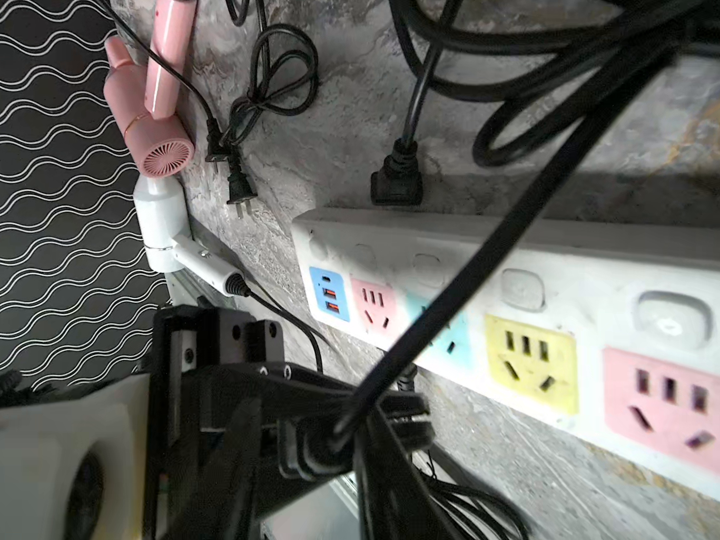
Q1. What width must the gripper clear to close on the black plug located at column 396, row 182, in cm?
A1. 2.7 cm or so.

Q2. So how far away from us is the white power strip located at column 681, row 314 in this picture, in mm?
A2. Depth: 104 mm.

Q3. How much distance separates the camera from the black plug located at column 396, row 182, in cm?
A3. The depth is 19.4 cm.

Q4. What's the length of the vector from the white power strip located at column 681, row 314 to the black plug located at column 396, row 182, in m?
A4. It's about 0.118 m.

